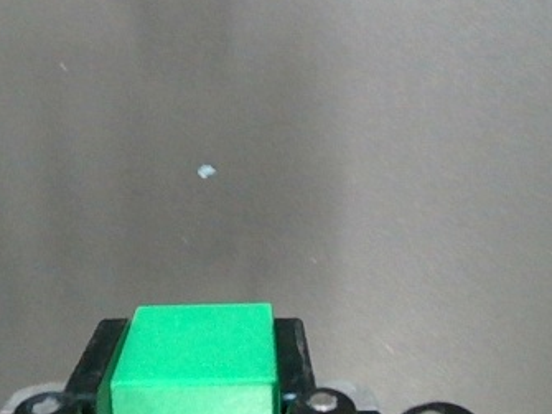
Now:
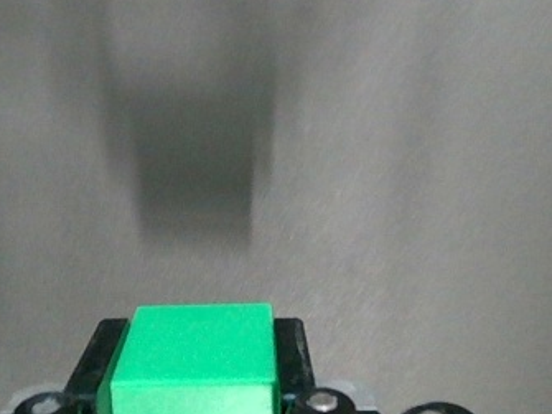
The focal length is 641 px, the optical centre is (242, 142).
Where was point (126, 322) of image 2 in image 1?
on the gripper
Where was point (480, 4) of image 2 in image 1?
out of view
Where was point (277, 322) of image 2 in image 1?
on the gripper
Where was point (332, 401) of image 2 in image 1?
on the gripper
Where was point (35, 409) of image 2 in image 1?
on the gripper
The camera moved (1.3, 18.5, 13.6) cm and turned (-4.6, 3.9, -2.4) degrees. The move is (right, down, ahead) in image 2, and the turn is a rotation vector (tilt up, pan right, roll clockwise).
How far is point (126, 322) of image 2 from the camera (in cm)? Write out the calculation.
Match in image 1: it moves with the camera, so can't triangulate
Depth by eye ≈ 15.9 cm
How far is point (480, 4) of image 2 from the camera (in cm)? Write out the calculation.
Match in image 1: out of view, so can't triangulate
Depth by eye ≈ 17.9 cm
